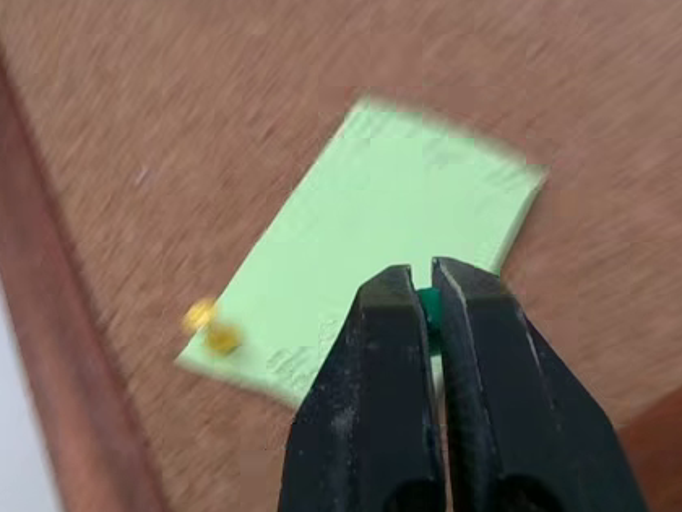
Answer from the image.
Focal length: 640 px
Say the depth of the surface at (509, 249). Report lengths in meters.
0.15

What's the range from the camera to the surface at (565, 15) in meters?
0.18

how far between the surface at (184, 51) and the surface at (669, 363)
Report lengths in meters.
0.15

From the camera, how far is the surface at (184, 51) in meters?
0.19

